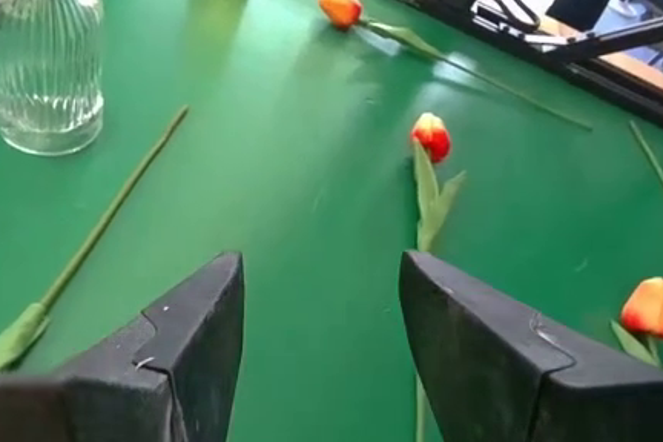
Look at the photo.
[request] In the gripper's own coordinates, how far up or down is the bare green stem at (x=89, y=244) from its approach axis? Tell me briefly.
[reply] The gripper should go 70 mm down.
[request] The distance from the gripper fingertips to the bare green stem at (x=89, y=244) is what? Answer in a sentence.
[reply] Right now, the bare green stem at (x=89, y=244) is 206 mm from the gripper tips.
